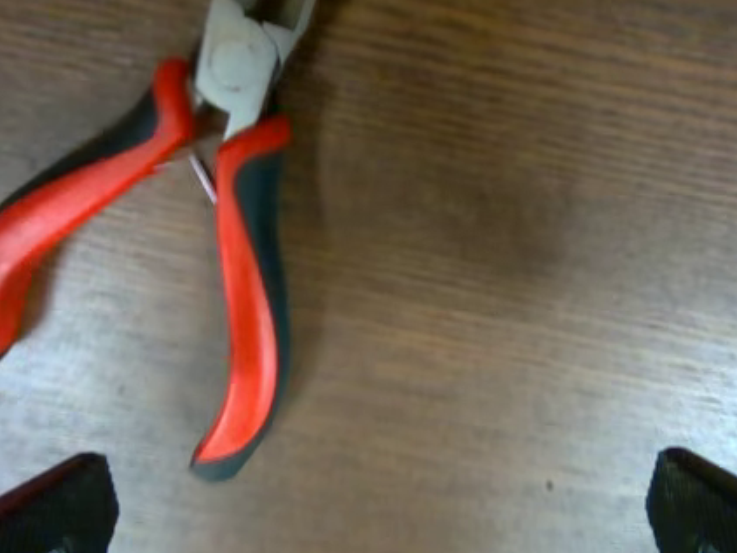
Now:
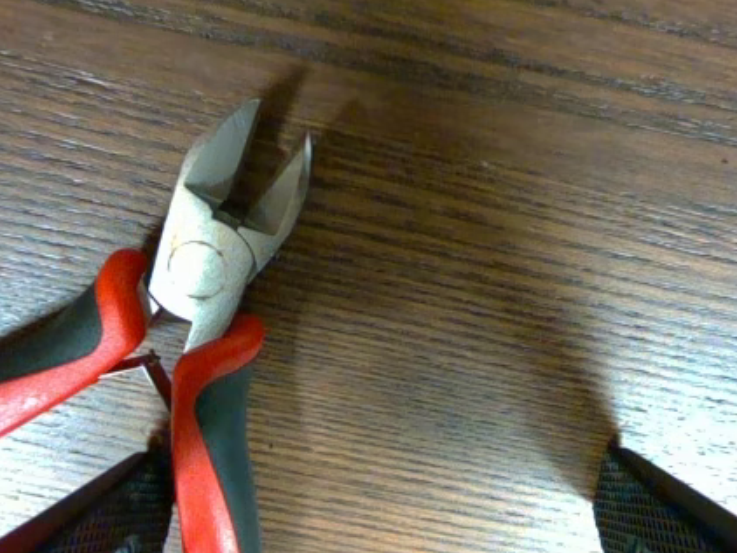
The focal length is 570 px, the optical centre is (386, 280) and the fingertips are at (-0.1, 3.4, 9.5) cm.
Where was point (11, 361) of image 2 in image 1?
[89, 153]
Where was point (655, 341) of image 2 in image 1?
[632, 139]
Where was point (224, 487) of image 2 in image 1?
[258, 258]
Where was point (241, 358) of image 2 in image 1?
[272, 144]
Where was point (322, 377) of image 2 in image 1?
[340, 181]
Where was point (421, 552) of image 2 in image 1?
[429, 346]
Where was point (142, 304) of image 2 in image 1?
[189, 99]
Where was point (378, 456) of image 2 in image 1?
[389, 255]
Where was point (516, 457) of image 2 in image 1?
[507, 255]
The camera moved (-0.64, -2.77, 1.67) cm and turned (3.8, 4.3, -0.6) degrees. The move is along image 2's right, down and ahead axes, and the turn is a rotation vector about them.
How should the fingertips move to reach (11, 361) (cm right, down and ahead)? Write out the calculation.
Match in image 1: (89, 153)
Lens distortion: small
Without the rotation = (89, 153) rotated by (-3.8, -4.3, 0.6) degrees = (38, 184)
Parallax in y = 184 − 361 = -177 px
Pixels from centre = 184 − 280 = -96 px
Depth = (focal length × move down − pixels from centre × move ahead) ÷ parallax = (570 × (-2.77) − (-96) × 1.67) ÷ (-177) = (-1578.9 − (-160.32)) ÷ (-177) = -1418.58 ÷ (-177) = 8.0 cm
Right of the camera = (x − centre x) × depth ÷ focal length = (11 − 386) × 8.0 ÷ 570 = -5.3 cm
Down from the camera = (y − centre y) × depth ÷ focal length = (361 − 280) × 8.0 ÷ 570 = 1.1 cm
From the fingertips = (right, down, depth) − fingertips = (-5.3, 1.1, 8.0) − (-0.1, 3.4, 9.5) = (-5.2, -2.3, -1.5) cm
Would closing now pinch that exact spot? no
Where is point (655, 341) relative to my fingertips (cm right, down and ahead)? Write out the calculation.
Match in image 1: (632, 139)
Lens distortion: small
Without the rotation = (632, 139) rotated by (-3.8, -4.3, 0.6) degrees = (581, 184)
Parallax in y = 184 − 341 = -157 px
Pixels from centre = 184 − 280 = -96 px
Depth = (focal length × move down − pixels from centre × move ahead) ÷ parallax = (570 × (-2.77) − (-96) × 1.67) ÷ (-157) = (-1578.9 − (-160.32)) ÷ (-157) = -1418.58 ÷ (-157) = 9.0 cm
Right of the camera = (x − centre x) × depth ÷ focal length = (655 − 386) × 9.0 ÷ 570 = 4.2 cm
Down from the camera = (y − centre y) × depth ÷ focal length = (341 − 280) × 9.0 ÷ 570 = 1.0 cm
From the fingertips = (right, down, depth) − fingertips = (4.2, 1.0, 9.0) − (-0.1, 3.4, 9.5) = (4.3, -2.4, -0.5) cm
Would closing now pinch that exact spot? no
